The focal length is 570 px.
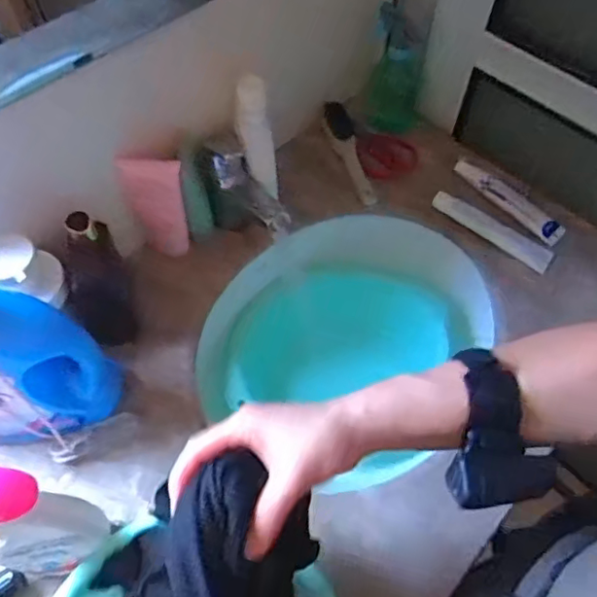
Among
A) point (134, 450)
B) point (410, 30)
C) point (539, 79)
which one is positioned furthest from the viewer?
point (410, 30)

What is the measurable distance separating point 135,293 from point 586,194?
2.144 feet

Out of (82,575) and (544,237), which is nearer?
(82,575)

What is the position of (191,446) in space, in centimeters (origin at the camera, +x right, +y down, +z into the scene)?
(-7.6, 10.4, 41.5)

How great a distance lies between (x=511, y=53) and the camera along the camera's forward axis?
74.6 centimetres

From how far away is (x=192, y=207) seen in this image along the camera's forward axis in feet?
2.500

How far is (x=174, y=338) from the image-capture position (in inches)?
28.60

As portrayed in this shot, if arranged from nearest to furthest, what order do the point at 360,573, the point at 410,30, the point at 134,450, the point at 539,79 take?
the point at 360,573 → the point at 134,450 → the point at 539,79 → the point at 410,30

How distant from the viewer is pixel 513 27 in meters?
0.780

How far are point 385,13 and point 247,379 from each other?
0.561m

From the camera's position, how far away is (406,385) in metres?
0.419

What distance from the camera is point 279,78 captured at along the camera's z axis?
906 mm

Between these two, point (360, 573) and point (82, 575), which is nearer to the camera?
point (82, 575)

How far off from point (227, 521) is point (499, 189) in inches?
25.17

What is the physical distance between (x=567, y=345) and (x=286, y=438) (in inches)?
8.34

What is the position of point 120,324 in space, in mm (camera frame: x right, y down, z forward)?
(-218, 30, 702)

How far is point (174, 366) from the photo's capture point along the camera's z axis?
0.709 m

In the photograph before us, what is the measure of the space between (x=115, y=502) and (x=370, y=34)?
2.370 feet

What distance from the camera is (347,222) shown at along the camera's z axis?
819 mm

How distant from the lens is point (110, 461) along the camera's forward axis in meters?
0.641

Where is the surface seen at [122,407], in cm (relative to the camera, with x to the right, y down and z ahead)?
(-19.9, 12.2, 65.7)

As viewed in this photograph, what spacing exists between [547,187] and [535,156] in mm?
52

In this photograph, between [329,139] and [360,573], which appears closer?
[360,573]
